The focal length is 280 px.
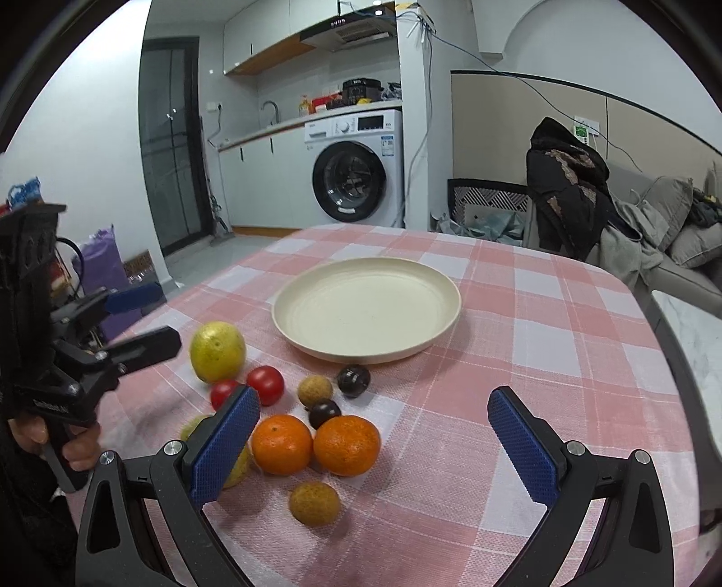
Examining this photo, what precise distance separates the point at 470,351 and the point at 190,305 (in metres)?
0.388

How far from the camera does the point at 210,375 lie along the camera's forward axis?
19.8 centimetres

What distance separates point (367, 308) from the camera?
313 millimetres

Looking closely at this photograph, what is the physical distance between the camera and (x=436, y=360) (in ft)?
0.788

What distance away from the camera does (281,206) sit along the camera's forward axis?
186.9cm

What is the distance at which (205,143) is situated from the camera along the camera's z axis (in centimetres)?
176.5

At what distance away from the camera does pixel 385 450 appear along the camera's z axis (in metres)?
0.170

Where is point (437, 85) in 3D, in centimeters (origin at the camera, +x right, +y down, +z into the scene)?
(35.5, -124.0, 111.7)

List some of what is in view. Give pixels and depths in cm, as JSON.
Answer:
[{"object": "cream plate", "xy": [289, 312], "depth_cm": 30.2}, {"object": "small brown fruit", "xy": [315, 502], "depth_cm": 11.7}]

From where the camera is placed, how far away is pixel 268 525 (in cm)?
12.1

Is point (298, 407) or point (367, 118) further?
point (367, 118)

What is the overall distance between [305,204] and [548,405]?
73.69 inches

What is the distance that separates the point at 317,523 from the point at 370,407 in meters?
0.101

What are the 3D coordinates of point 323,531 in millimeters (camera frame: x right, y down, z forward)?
(-29, 128, 121)

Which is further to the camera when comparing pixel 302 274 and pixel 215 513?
pixel 302 274

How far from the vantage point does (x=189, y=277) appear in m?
1.618

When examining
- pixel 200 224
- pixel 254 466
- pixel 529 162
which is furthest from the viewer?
pixel 200 224

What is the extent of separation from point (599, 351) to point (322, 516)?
0.973 feet
